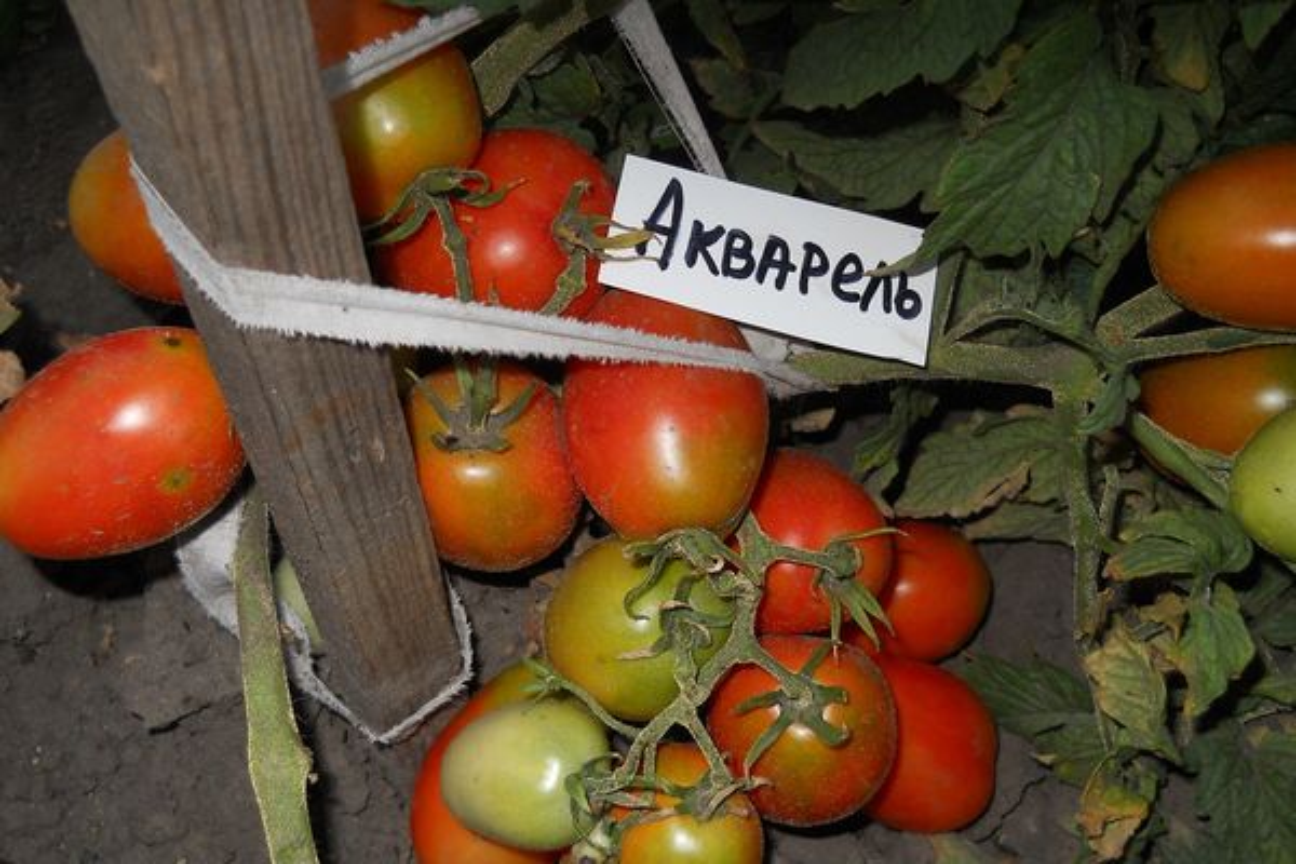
1. What distance is the green tomato at (x=621, y=631) from the camera at?
1. 20.5 inches
2. 9.5 inches
1
2. What distance is the red tomato at (x=664, y=426) from the camera at?
1. 36.6 inches
2. 20.0 inches
2
3. What distance is the green leaf at (x=1046, y=152) from the camera at?
1. 21.0 inches
2. 10.7 inches
3. 5.4 inches
1
4. What distance is the elongated plum tomato at (x=508, y=227) from the camera at?
1. 20.9 inches
2. 39.3 inches
1
5. What distance is the tomato calyx at (x=474, y=409) from the camera at?
1. 38.4 inches
2. 5.9 inches
3. 20.6 inches
4. 11.1 inches
3
6. What distance is the white plastic label at (x=772, y=260) from the camera at?
1. 5.9 inches
2. 9.1 inches
3. 21.6 inches
4. 14.0 inches
3
